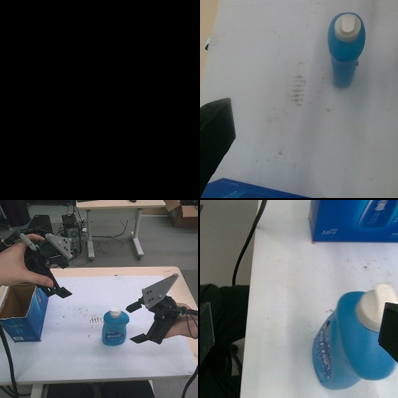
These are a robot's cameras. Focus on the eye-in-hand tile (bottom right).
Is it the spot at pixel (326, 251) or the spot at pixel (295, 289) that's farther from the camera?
spot at pixel (326, 251)
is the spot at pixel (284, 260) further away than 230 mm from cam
yes
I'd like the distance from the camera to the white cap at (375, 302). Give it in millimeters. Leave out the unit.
145
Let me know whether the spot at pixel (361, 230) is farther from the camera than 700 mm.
no
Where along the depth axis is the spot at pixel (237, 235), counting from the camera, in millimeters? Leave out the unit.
1353
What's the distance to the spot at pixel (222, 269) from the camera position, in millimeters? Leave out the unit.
1184
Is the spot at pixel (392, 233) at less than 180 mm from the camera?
no
